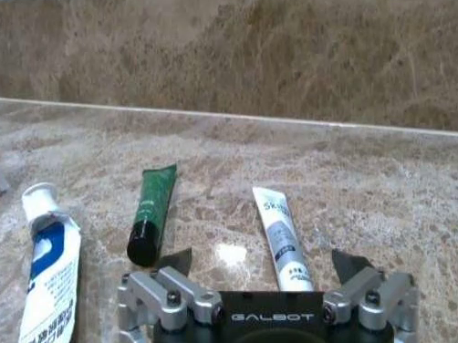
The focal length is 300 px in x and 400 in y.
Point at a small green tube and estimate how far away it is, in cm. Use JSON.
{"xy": [146, 237], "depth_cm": 24.1}
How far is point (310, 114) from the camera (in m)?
0.369
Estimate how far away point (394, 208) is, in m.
0.267
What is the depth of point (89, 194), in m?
0.319
